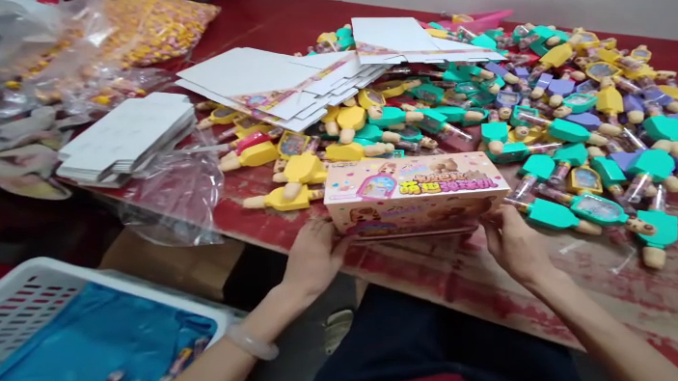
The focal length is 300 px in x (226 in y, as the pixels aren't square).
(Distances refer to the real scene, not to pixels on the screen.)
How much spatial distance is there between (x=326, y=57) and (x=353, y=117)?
0.25 m

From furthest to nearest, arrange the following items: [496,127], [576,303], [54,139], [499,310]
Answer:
[54,139]
[496,127]
[499,310]
[576,303]

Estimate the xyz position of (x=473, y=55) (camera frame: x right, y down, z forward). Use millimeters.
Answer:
(273, -364, 534)

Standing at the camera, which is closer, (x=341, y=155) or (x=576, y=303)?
(x=576, y=303)

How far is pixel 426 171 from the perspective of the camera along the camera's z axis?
14.63 inches

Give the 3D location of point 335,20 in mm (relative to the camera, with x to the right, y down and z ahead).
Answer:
(-24, -766, 928)

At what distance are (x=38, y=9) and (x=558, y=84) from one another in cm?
141.7

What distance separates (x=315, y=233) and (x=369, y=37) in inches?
25.35

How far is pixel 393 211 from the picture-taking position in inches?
14.96

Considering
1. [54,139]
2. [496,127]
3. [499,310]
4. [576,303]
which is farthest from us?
[54,139]

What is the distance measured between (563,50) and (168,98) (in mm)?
944

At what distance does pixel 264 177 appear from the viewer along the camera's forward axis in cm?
65.5

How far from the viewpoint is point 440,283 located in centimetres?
50.0

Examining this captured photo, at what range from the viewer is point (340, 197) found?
0.36 meters

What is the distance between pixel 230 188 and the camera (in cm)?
65.3

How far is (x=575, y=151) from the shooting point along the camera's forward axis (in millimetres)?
534

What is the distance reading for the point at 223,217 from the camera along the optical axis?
2.042 ft

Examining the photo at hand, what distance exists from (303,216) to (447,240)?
26.0 centimetres

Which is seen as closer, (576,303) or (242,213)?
(576,303)

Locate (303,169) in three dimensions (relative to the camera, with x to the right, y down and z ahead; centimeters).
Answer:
(-6.4, -5.2, 58.0)

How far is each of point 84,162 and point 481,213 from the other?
0.71 meters

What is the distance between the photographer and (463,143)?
61.2 cm

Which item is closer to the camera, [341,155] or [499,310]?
[499,310]
